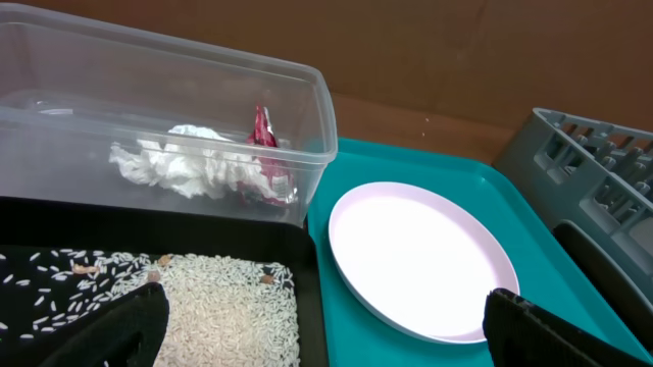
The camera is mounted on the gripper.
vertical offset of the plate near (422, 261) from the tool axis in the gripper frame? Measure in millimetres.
135 millimetres down.
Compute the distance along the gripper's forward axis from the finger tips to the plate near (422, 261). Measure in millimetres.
184 millimetres.
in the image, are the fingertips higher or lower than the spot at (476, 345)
Higher.
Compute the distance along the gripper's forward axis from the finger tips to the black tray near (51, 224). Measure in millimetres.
127 millimetres.
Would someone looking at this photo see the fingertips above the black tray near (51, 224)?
No.
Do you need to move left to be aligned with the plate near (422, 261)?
No.
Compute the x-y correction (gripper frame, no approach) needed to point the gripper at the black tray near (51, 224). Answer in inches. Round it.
8 inches to the left, then 2 inches down.
